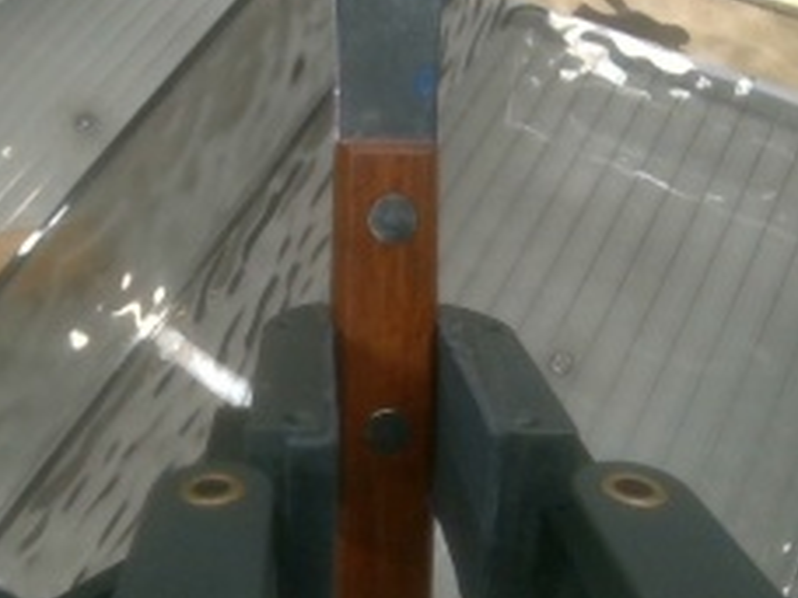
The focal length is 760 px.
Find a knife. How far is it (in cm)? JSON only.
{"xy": [379, 421], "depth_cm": 8.6}
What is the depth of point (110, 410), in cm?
15.4
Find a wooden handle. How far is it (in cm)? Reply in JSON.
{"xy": [383, 271], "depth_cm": 8.3}
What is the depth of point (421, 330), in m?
0.084
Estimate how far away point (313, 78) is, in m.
0.247
